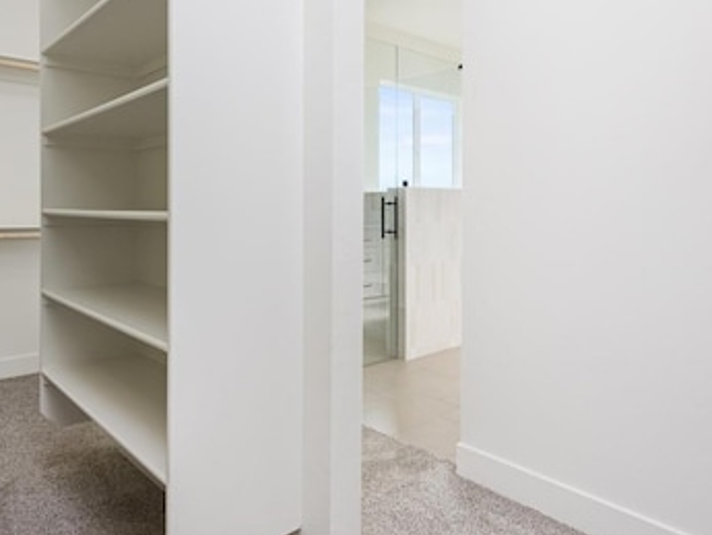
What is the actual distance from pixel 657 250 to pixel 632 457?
2.07 feet

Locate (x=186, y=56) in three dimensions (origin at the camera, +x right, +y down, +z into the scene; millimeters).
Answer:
(-359, -445, 1024)

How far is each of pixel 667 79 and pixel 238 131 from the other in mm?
1259

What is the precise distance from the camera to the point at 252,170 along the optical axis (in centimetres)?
117

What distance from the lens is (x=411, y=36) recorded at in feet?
15.3

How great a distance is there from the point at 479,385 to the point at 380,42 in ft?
10.4

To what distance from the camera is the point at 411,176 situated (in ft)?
14.5

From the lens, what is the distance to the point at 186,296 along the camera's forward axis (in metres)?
1.08

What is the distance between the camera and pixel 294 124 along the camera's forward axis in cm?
124

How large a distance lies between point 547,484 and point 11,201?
3.08 meters

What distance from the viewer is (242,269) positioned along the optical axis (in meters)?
1.17

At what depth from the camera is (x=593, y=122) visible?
1738 mm

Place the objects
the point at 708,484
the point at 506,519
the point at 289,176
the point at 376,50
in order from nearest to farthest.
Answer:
1. the point at 289,176
2. the point at 708,484
3. the point at 506,519
4. the point at 376,50

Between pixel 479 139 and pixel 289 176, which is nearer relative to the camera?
pixel 289 176

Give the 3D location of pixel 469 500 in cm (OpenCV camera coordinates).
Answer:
(38, 81, 198)

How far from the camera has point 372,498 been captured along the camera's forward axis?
1.94 metres

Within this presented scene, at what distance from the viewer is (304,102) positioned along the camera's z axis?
125 cm

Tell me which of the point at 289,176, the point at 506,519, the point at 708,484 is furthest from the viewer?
the point at 506,519

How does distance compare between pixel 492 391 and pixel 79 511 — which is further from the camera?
pixel 492 391

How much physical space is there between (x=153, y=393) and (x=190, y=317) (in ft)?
2.55

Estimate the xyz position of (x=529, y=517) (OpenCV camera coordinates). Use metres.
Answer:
(0.56, 0.83, 1.90)

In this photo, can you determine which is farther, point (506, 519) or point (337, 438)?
point (506, 519)

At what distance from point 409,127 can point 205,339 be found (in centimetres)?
362
